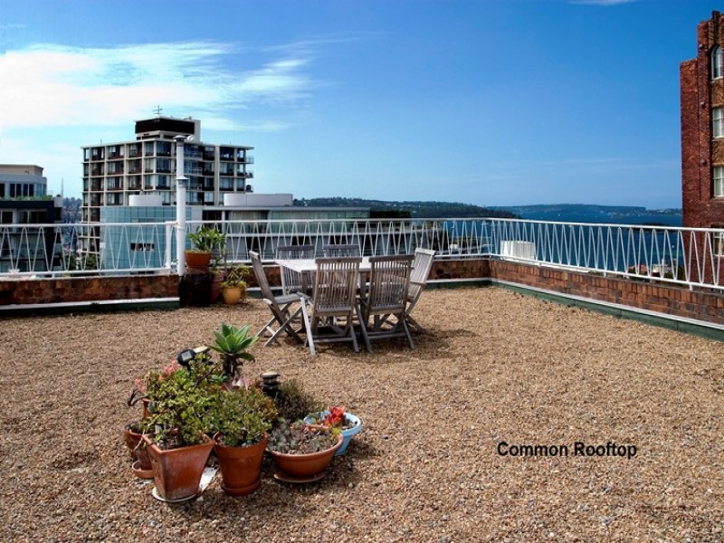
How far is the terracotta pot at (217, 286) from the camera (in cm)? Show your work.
Endpoints: (218, 272), (215, 303)
Real span: about 39.1 cm
Span in the image = sqrt((218 - 215)^2 + (303 - 272)^2) = 31 px
Focal length: about 620 px
Depth = focal length * real span / span in the image = 620 * 39.1 / 31 = 782.0 cm
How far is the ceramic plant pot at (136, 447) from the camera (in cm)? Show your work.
Endpoints: (130, 422), (145, 479)
Real span: about 26.6 cm
Span in the image = sqrt((145 - 130)^2 + (479 - 422)^2) = 59 px
Depth = focal length * real span / span in the image = 620 * 26.6 / 59 = 279.5 cm
